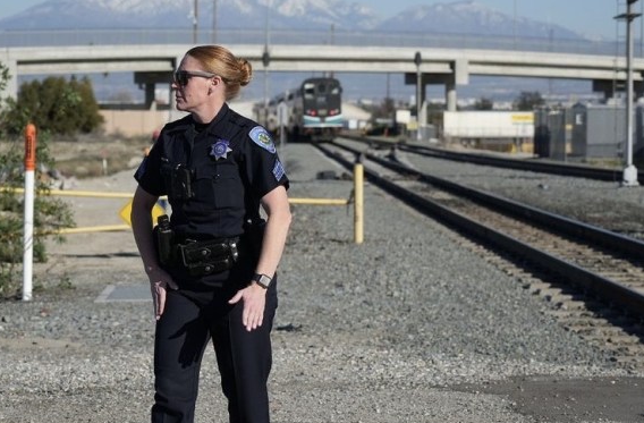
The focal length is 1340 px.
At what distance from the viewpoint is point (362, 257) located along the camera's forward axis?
19040mm

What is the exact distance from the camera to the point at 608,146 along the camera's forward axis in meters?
60.1

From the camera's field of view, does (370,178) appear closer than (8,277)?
No

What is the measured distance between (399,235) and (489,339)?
11.1 metres

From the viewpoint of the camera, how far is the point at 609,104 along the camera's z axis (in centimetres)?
6155

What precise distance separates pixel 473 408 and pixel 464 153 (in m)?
59.9

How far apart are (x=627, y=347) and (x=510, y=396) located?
2830mm

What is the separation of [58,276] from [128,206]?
1735 millimetres

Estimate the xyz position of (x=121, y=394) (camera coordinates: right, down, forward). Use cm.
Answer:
(-133, 121, 886)

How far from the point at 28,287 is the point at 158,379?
357 inches

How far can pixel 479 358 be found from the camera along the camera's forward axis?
10.5m

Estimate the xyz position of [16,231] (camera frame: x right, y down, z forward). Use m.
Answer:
(-3.37, 0.22, 14.68)

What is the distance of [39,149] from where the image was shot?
1463 cm

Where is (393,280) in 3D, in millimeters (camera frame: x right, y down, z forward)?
(868, 835, 16153)

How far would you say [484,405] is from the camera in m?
8.46

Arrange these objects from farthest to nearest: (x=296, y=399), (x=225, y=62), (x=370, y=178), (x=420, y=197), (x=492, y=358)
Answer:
(x=370, y=178) > (x=420, y=197) > (x=492, y=358) > (x=296, y=399) > (x=225, y=62)

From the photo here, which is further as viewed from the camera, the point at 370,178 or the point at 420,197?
the point at 370,178

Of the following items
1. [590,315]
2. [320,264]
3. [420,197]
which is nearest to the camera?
[590,315]

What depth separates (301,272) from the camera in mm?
17195

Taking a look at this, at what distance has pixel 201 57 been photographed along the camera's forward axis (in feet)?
17.8

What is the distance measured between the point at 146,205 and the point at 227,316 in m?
0.61

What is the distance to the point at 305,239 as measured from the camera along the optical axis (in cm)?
2207

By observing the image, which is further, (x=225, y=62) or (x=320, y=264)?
(x=320, y=264)
